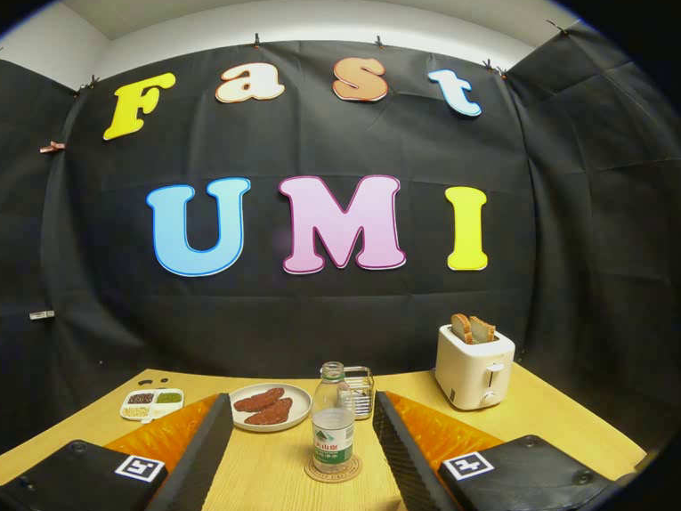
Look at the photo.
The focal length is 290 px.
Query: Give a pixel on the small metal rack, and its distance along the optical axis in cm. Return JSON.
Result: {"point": [361, 392], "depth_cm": 52}
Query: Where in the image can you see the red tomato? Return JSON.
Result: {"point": null}
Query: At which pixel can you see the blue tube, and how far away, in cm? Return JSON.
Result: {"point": null, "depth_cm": null}
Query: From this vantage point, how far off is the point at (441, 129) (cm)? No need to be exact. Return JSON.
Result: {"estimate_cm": 88}
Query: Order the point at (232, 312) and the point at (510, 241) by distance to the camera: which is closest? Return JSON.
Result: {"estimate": "point at (232, 312)"}
